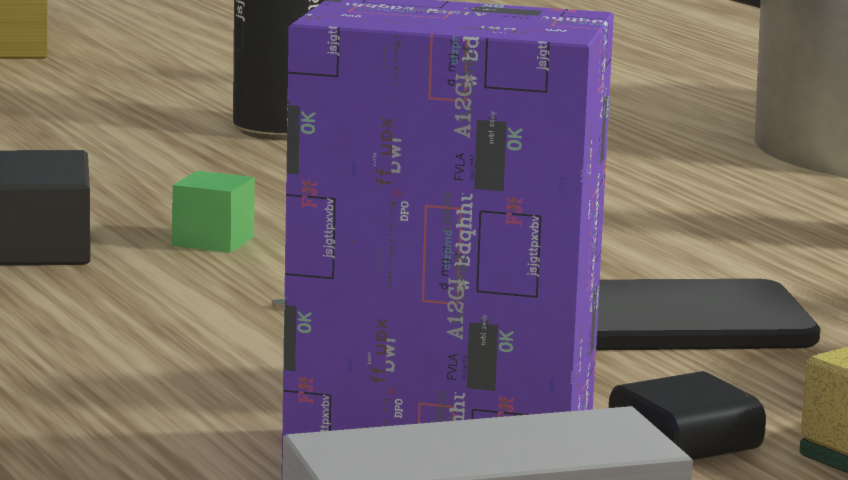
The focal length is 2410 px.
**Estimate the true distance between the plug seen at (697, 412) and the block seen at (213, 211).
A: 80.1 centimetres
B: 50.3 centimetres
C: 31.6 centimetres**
C: 31.6 centimetres

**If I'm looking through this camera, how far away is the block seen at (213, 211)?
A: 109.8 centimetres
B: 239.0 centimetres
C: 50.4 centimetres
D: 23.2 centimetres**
A: 109.8 centimetres

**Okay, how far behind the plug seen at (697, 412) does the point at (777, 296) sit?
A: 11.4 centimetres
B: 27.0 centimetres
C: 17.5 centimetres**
C: 17.5 centimetres

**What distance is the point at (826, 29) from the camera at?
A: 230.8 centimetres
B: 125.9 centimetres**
B: 125.9 centimetres

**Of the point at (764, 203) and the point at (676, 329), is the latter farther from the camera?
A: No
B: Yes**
A: No

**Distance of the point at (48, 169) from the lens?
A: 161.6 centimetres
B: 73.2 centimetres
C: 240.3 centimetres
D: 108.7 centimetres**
D: 108.7 centimetres

